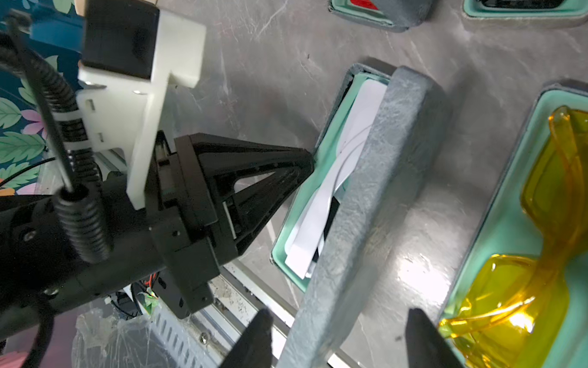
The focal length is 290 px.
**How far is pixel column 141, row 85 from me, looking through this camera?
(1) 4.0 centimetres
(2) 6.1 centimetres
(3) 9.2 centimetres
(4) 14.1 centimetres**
4

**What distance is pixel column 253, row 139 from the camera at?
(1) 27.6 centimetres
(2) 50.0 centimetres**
1

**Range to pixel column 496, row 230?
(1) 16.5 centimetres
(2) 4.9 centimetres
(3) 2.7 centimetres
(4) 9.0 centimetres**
1

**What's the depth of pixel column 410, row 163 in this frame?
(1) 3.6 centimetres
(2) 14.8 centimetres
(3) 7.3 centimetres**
2

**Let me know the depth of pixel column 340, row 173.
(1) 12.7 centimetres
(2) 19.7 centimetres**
2

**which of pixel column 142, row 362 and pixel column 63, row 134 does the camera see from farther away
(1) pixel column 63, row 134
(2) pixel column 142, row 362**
2

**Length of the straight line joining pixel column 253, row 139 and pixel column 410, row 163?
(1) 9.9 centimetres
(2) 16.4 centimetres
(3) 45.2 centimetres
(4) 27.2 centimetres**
2

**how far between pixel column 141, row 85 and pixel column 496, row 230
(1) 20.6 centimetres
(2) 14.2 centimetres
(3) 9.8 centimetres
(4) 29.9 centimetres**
1

